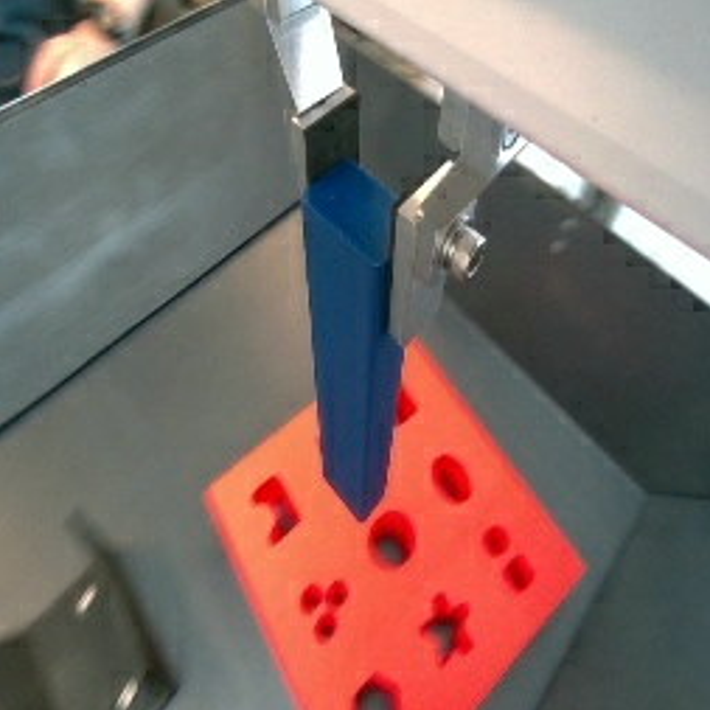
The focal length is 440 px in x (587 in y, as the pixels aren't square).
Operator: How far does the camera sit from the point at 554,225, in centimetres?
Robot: 41.6 centimetres
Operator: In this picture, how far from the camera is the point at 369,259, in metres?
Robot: 0.131 metres
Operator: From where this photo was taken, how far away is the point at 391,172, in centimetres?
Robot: 55.3 centimetres
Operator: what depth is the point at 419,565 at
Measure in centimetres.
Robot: 35.8 centimetres
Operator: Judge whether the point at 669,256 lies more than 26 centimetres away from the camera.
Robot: Yes
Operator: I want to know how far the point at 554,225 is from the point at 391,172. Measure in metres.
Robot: 0.214 metres
